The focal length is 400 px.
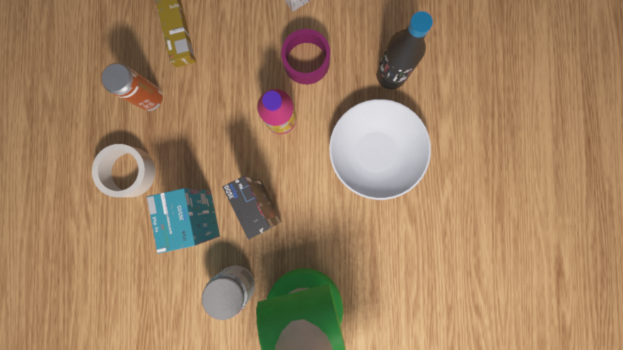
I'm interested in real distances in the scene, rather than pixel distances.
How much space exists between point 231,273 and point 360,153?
1.063ft

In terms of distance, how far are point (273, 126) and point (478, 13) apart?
0.466 meters

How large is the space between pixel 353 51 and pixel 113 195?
1.732ft

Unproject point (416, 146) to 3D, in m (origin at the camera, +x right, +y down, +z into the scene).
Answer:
(0.197, -0.054, 0.742)

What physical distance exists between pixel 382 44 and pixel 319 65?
0.422ft

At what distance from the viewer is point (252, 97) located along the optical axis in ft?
2.561

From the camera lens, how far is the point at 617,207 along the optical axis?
752mm

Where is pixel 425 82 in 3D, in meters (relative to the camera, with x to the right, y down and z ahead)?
(0.222, -0.180, 0.775)

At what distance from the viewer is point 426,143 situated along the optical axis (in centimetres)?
72.1

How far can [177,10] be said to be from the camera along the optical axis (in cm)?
75.8

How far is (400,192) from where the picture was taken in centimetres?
71.5

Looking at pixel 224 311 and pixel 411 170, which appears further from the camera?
pixel 411 170

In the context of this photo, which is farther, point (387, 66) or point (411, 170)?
point (411, 170)

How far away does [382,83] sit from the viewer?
759 mm

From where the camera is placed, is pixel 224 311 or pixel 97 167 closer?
pixel 224 311

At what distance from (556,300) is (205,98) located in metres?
0.772

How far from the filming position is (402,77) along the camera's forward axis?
70.0 centimetres

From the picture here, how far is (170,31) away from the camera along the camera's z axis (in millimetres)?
756

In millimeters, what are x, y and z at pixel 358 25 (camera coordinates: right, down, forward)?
(92, -296, 785)

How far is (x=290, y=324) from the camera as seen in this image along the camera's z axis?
579 mm

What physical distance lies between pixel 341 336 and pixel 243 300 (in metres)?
0.176
